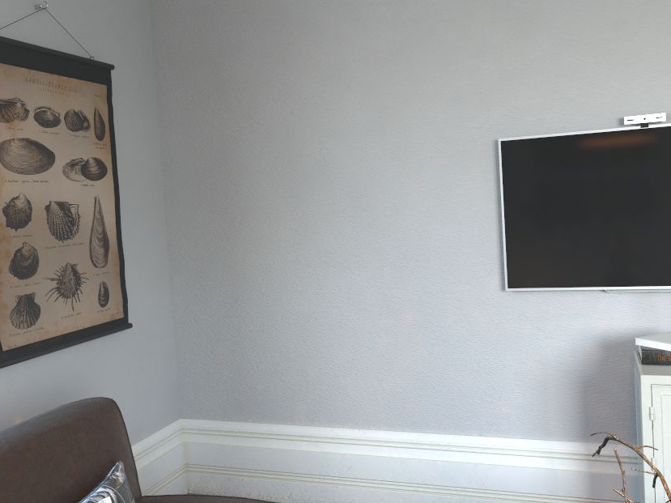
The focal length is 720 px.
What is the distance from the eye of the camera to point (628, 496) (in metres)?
2.82

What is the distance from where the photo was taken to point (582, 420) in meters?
2.89

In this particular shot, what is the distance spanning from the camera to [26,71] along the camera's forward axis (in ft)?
8.29

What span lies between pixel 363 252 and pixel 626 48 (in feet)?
4.26

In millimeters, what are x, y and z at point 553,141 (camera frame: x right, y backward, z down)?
(840, -2801, -425)

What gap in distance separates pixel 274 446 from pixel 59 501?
1.59 metres

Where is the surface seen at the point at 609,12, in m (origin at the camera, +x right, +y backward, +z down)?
(1.03, -2.73, -0.90)

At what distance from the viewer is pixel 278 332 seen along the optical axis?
3.29 meters

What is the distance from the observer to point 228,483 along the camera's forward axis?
3402mm

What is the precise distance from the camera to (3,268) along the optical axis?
2414 mm

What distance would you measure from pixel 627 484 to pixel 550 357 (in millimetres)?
547

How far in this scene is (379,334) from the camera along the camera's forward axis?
3138mm

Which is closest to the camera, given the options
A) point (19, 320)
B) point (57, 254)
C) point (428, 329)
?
point (19, 320)

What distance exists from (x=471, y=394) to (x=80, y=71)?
6.79ft

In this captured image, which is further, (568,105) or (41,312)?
(568,105)

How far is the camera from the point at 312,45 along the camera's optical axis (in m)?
3.13

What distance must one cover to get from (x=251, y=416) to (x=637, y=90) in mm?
2159

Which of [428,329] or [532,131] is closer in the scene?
[532,131]

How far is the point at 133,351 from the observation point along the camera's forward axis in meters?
3.17

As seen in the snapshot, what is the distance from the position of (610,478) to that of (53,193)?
239cm

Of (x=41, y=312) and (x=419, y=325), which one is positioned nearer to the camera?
(x=41, y=312)

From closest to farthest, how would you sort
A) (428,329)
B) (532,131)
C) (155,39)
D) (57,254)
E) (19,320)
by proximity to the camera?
(19,320)
(57,254)
(532,131)
(428,329)
(155,39)

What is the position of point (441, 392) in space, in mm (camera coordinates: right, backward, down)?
(448, -3069, 596)
